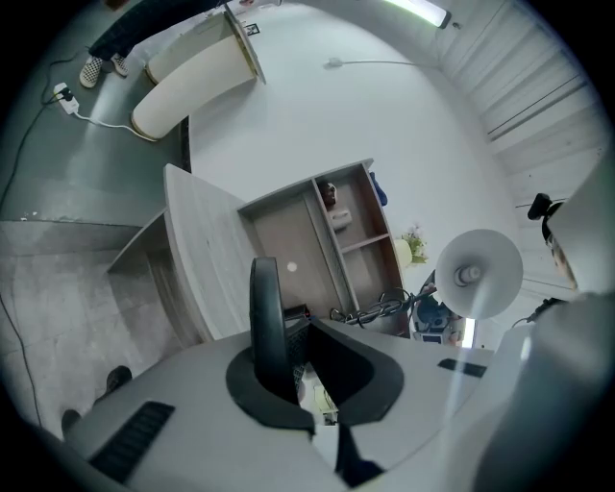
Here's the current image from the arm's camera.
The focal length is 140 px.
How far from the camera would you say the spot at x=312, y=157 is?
0.704 m
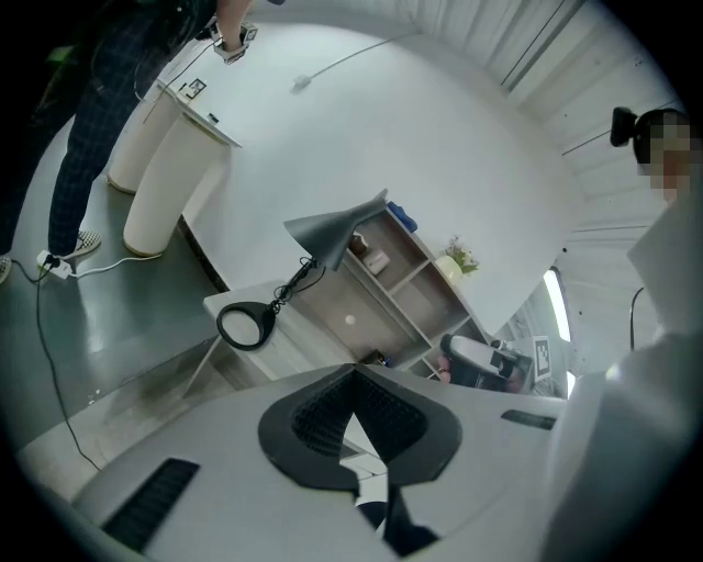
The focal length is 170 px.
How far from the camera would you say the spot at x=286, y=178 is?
0.775 m
